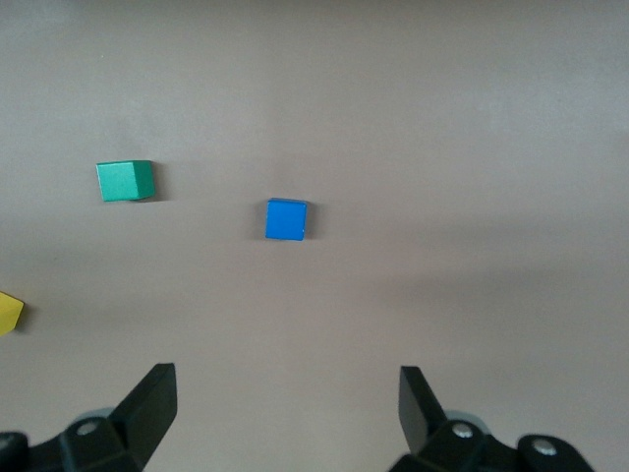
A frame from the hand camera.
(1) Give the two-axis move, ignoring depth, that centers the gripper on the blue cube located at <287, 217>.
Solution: 2.4 centimeters left, then 4.7 centimeters up
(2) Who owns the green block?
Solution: The photo doesn't show who owns the green block, so I can't tell.
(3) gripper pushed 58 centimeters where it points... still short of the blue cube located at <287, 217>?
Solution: no
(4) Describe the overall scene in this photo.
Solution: A few small, brightly coloured blocks are spread out on a plain greyish surface. Two black gripper fingers reach into view from the bottom of the photo, one on each side.
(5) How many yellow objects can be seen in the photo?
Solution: There is one yellow object, partly cut off at the left edge.
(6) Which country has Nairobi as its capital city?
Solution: Nairobi is the capital city of Kenya.
